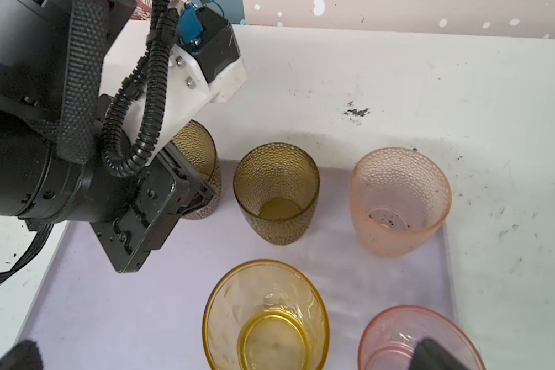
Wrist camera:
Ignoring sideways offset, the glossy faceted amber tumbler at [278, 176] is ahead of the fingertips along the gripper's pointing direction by 25 cm.
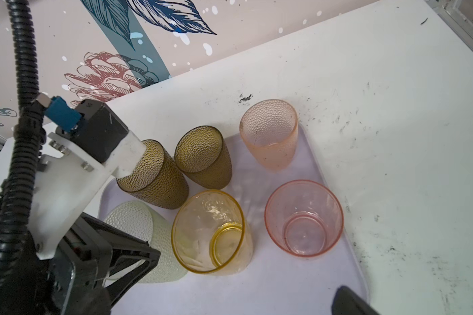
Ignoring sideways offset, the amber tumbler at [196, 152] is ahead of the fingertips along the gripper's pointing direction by 27 cm.
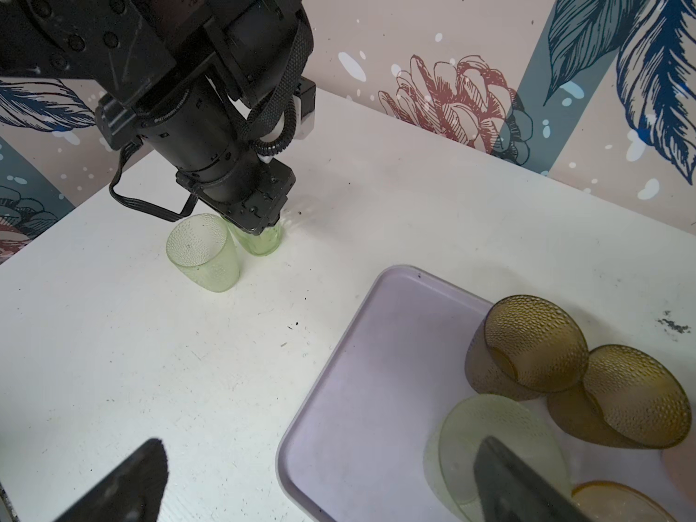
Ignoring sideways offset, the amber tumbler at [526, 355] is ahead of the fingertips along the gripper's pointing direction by 18 cm.
